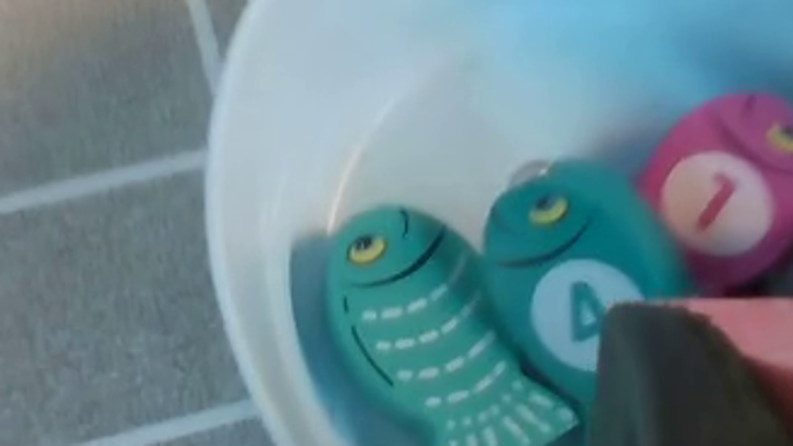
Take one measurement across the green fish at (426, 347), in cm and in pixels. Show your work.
Actual span ≈ 2.0 cm
Endpoints: (361, 387), (485, 311)
Span in the image = √((485 - 361)² + (387 - 311)²) = 145 px
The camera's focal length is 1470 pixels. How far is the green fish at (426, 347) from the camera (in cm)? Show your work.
Depth = focal length × actual span / span in the image = 1470 × 2.0 / 145 = 20.3 cm
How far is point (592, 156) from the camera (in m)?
0.222
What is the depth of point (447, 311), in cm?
19.8
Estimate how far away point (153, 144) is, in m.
0.223
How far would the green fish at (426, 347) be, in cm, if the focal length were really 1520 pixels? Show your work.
Depth = focal length × actual span / span in the image = 1520 × 2.0 / 145 = 21.0 cm
